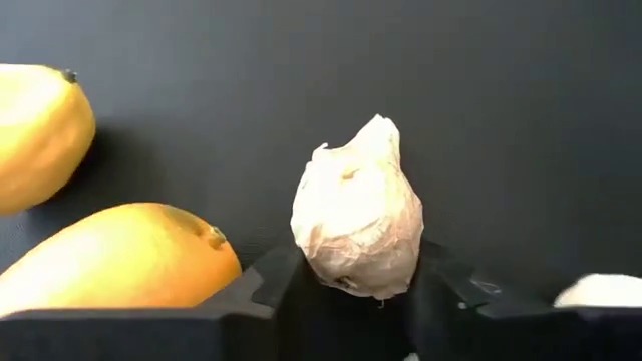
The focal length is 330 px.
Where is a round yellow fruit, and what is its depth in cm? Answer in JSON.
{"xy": [47, 123], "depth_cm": 11.4}
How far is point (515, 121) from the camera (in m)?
0.129
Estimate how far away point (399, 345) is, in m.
0.109
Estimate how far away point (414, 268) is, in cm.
8.5
